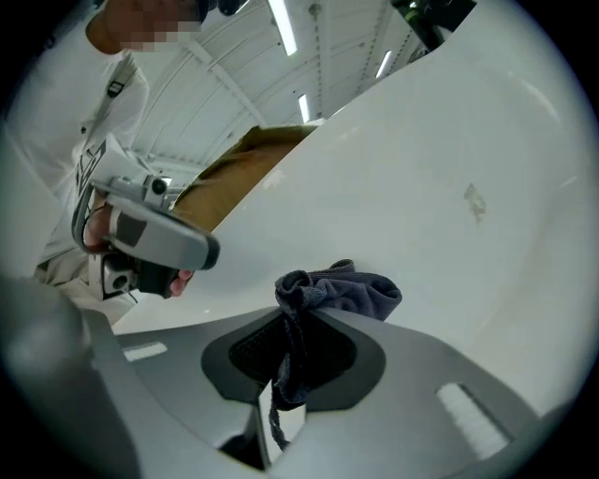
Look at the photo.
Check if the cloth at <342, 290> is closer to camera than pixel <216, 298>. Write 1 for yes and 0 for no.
1

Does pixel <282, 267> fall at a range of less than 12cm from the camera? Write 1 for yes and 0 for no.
0

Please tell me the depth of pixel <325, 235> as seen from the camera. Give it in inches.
7.0in.

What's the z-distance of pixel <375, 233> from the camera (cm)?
17.0cm.

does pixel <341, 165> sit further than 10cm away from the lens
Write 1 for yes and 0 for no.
1

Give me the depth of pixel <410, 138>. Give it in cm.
14.6cm.

